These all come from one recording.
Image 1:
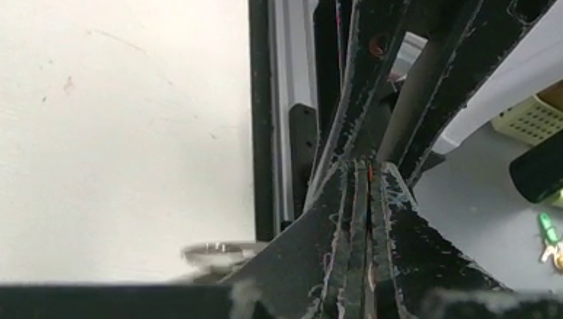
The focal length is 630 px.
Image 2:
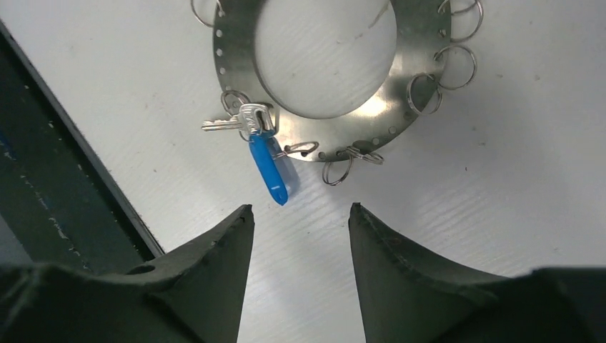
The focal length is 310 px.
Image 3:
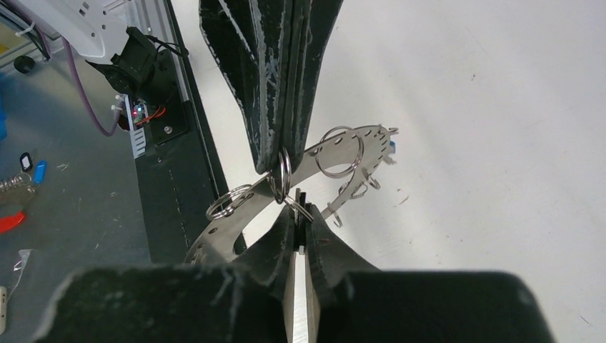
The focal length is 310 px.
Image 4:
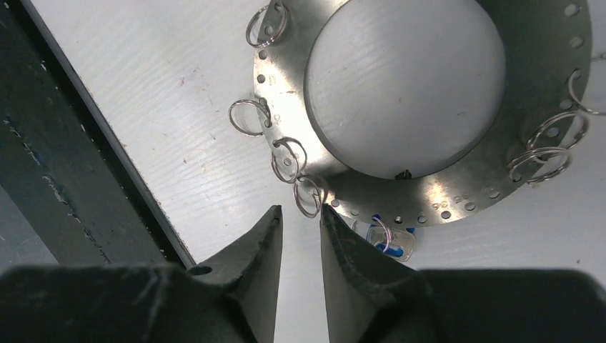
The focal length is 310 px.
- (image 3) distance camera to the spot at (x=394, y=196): 428 mm
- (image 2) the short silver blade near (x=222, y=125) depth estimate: 212 mm
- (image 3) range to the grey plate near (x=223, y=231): 133 mm
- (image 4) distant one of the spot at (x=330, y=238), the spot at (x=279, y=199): the spot at (x=279, y=199)
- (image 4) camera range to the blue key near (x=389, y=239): 171 mm
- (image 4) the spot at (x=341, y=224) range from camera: 114 mm
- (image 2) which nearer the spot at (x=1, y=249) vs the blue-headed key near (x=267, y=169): the blue-headed key near (x=267, y=169)
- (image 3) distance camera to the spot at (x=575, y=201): 378 mm
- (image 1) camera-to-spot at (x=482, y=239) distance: 734 mm
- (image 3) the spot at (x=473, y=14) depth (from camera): 486 mm
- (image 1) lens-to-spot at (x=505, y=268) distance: 734 mm
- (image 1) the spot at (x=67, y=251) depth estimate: 457 mm
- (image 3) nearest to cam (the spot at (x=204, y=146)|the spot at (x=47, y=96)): the spot at (x=204, y=146)
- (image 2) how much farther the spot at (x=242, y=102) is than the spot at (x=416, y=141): 28 mm
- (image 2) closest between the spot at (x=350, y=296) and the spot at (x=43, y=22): the spot at (x=350, y=296)
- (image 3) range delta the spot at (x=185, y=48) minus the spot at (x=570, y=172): 211 mm
